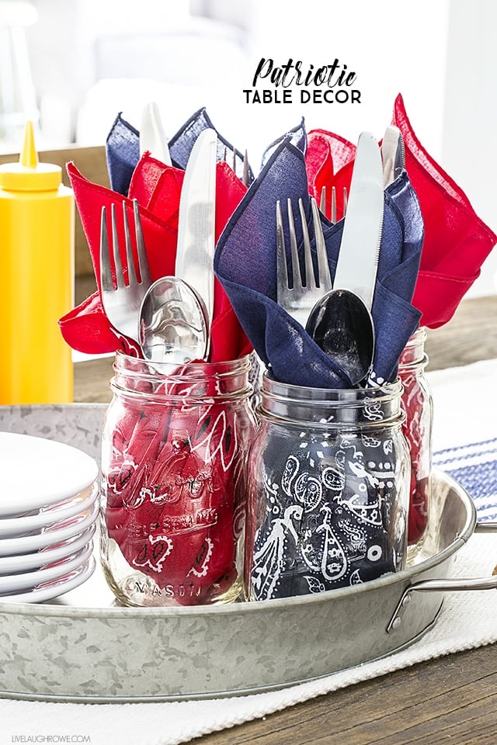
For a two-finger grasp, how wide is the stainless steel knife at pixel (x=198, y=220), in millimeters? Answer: approximately 18 millimeters
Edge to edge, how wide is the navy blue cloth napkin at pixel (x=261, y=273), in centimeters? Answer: approximately 11.2 centimeters
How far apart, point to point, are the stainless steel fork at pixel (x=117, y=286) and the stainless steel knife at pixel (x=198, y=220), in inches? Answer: approximately 2.3 inches
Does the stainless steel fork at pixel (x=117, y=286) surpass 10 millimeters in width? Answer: yes
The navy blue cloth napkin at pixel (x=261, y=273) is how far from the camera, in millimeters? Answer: approximately 778 millimeters
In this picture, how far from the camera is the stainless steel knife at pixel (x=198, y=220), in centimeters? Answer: approximately 78.4 centimeters
